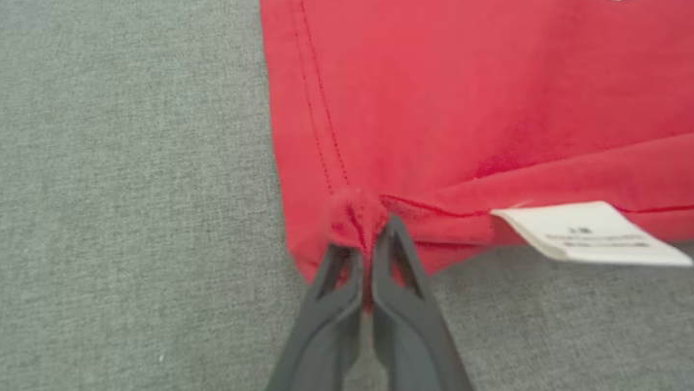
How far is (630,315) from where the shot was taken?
125 mm

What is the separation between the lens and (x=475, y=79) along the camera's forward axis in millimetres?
158

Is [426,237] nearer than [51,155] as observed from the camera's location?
Yes

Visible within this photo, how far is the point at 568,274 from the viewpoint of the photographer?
13.0 cm

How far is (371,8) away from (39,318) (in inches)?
6.01

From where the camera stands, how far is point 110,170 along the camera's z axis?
0.500 ft

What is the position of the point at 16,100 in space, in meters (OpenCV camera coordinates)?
(-0.121, -0.035, 0.174)

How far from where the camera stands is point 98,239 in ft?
0.459

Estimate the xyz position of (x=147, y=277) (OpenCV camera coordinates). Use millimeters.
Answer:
(-55, 23, 133)

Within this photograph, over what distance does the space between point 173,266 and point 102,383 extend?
1.31 inches

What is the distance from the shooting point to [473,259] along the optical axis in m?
0.133

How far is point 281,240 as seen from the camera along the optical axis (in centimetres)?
13.7

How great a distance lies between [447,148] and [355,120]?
0.031 meters

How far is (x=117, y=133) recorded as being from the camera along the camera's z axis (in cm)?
16.1

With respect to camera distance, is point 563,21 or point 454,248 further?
point 563,21

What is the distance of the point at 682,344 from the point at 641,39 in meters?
0.113

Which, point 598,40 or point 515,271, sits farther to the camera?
point 598,40
